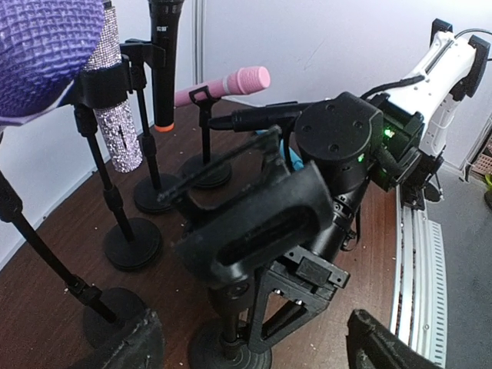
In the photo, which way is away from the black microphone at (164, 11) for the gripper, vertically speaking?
down

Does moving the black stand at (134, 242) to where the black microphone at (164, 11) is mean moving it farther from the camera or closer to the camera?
closer

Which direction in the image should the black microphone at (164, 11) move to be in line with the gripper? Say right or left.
right

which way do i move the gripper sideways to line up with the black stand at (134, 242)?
left

